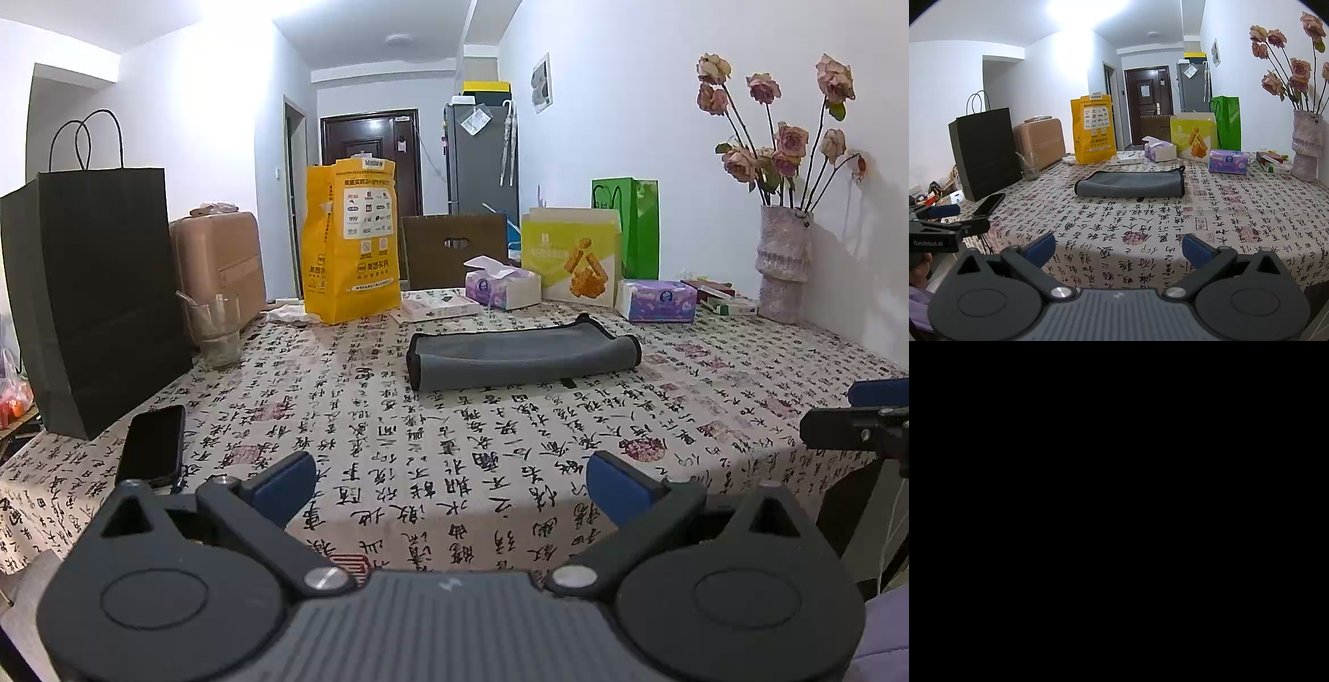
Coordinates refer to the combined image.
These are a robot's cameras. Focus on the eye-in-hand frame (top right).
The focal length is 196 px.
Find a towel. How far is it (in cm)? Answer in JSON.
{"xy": [1130, 187], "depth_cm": 49.8}
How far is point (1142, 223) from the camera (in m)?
0.382
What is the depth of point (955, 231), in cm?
14.5
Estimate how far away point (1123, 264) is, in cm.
30.0
